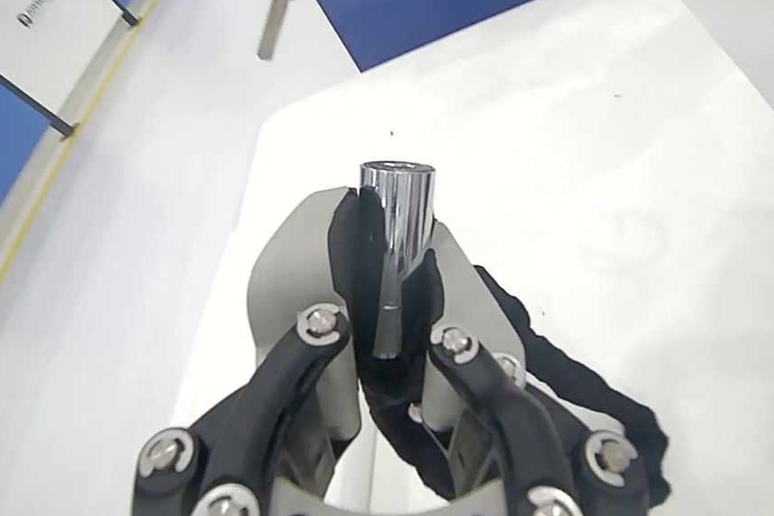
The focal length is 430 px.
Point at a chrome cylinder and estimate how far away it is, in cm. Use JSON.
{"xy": [404, 188], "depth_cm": 10.6}
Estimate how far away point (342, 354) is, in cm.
8.1
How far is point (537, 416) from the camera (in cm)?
7.2
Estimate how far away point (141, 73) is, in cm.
302.8
